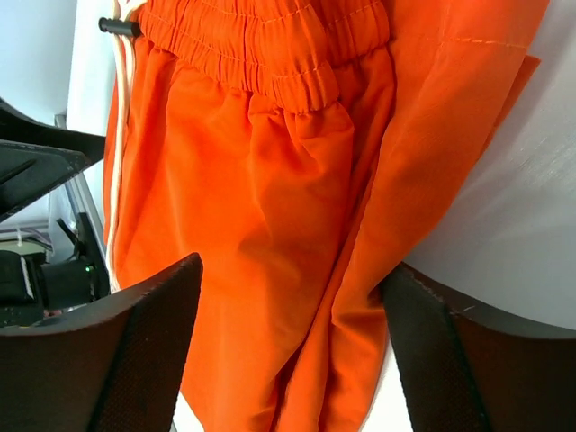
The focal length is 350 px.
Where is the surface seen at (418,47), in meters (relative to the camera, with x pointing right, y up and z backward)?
(0.042, 0.058, -0.113)

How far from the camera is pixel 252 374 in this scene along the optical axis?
0.164 m

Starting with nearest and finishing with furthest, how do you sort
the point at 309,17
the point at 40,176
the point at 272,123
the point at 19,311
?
1. the point at 309,17
2. the point at 272,123
3. the point at 40,176
4. the point at 19,311

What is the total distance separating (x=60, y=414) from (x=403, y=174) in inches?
3.90

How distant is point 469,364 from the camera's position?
7.2 centimetres

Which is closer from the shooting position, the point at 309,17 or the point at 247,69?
the point at 309,17

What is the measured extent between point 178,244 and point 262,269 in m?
0.100

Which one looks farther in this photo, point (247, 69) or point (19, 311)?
point (19, 311)

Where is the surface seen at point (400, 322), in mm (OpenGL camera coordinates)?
(36, -33, -114)

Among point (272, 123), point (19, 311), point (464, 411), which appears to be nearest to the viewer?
point (464, 411)

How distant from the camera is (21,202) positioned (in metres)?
0.280

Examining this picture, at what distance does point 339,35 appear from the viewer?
0.389 feet

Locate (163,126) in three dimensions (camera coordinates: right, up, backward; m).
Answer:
(-0.086, 0.065, -0.232)

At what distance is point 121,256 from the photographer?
273 millimetres

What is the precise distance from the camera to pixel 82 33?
444mm

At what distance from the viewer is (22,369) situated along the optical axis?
0.169 feet

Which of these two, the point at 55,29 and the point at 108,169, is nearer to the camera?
the point at 108,169

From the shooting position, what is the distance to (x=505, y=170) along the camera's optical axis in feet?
0.372

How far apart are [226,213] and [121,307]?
0.109 metres

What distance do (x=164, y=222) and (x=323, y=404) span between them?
0.520 ft

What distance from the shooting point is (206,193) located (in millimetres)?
199

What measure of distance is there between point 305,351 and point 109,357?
9.4cm

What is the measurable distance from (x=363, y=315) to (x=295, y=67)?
0.092 meters
